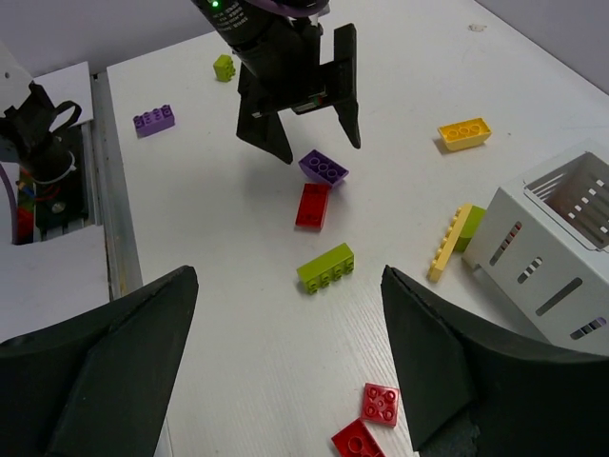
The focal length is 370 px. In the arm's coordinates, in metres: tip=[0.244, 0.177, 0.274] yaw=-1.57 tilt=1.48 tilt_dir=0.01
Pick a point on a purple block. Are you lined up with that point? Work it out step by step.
Purple block: at (318, 167)
Spot straight below the gripper: (321, 399)
Gap right in the image ≈ 0.002 m
Gap up in the image ≈ 0.282 m
Image right, in the arm's axes = (cos(yaw), sin(yaw)) = (cos(-1.57), sin(-1.57)) = (0.001, -1.000)
Image up, in the arm's axes = (-sin(yaw), cos(yaw)) = (1.000, 0.001)
Move = gap right * image right + gap up * image up = 0.002 * (0.001, -1.000) + 0.282 * (1.000, 0.001) = (0.282, -0.002) m
New position = tip + move = (0.244, 0.177) + (0.282, -0.002) = (0.526, 0.175) m
Distance to move = sqrt(0.282^2 + (-0.002)^2) = 0.282 m
Lined up (within 0.02 m)? 0.282 >= 0.02, so no
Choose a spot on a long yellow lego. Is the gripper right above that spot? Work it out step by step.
Long yellow lego: at (442, 254)
Spot straight below the gripper: (321, 399)
Gap right in the image ≈ 0.135 m
Gap up in the image ≈ 0.137 m
Image right, in the arm's axes = (cos(yaw), sin(yaw)) = (cos(-1.57), sin(-1.57)) = (0.001, -1.000)
Image up, in the arm's axes = (-sin(yaw), cos(yaw)) = (1.000, 0.001)
Move = gap right * image right + gap up * image up = 0.135 * (0.001, -1.000) + 0.137 * (1.000, 0.001) = (0.137, -0.135) m
New position = tip + move = (0.244, 0.177) + (0.137, -0.135) = (0.381, 0.042) m
Distance to move = sqrt(0.137^2 + (-0.135)^2) = 0.192 m
Lined up (within 0.02 m)? 0.192 >= 0.02, so no
